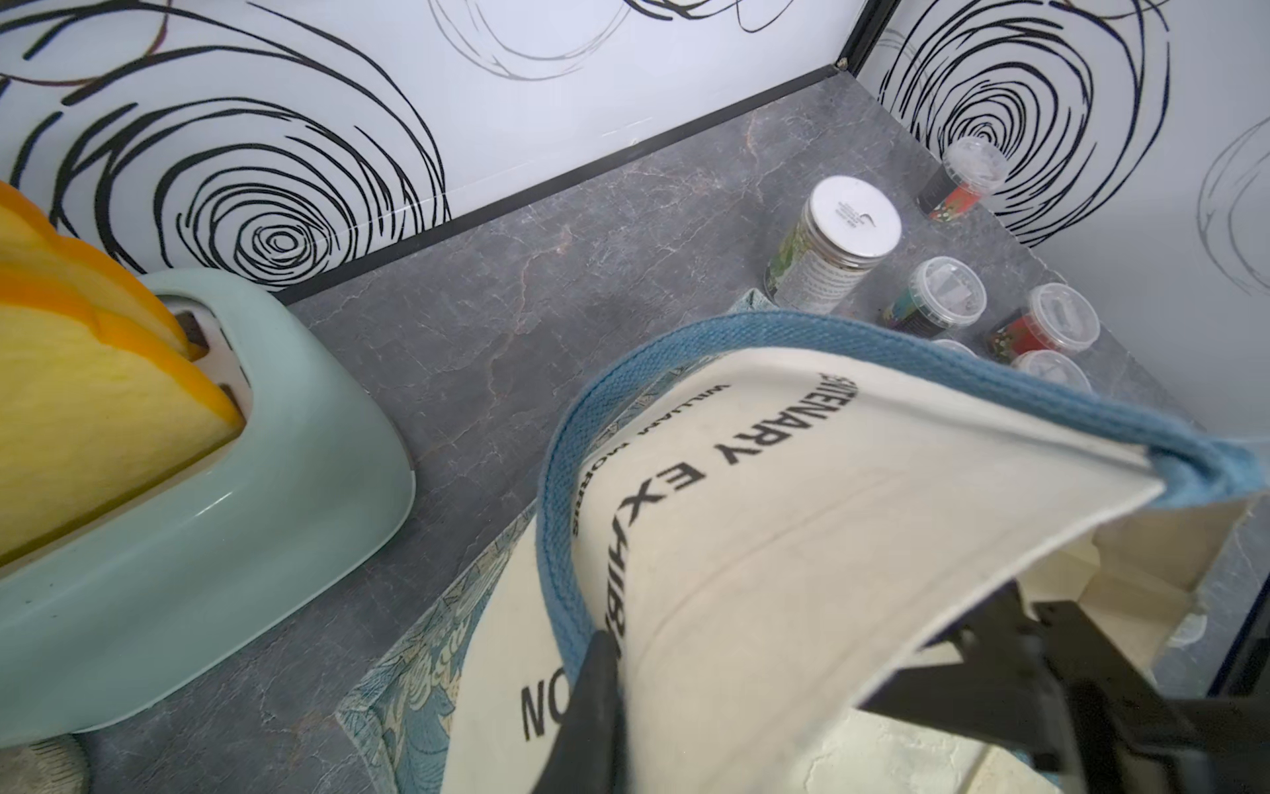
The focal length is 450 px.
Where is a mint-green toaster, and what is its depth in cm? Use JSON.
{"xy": [134, 602], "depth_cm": 18.3}
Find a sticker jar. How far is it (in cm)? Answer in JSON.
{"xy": [844, 235], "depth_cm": 37.5}
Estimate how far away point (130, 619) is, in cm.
18.9
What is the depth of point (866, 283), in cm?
49.0
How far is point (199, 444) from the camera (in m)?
0.190
